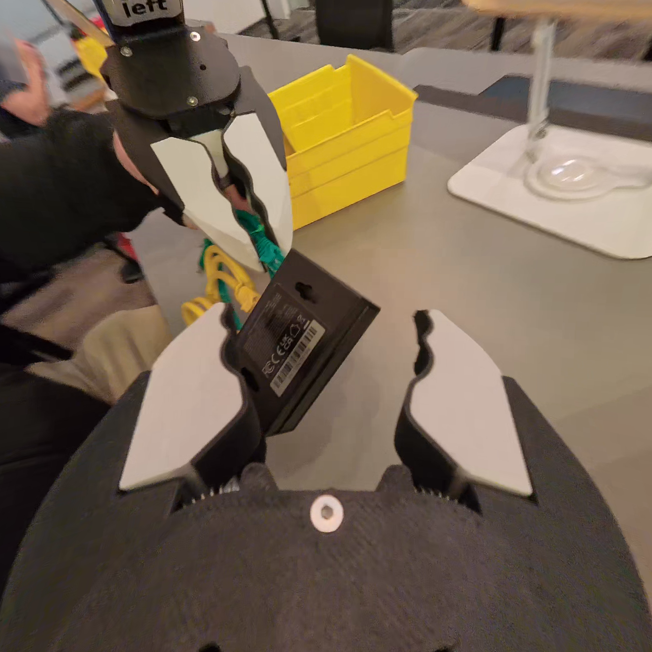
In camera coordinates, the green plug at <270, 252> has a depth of 0.161 metres.
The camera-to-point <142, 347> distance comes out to 0.386 metres.
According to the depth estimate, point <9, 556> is 0.174 metres from the camera.
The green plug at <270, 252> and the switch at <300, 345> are 0.065 metres apart.
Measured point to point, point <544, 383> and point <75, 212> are 0.459 metres apart.
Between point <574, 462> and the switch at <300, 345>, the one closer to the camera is point <574, 462>.
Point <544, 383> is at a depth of 0.225 metres.
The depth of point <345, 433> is 0.247 metres.
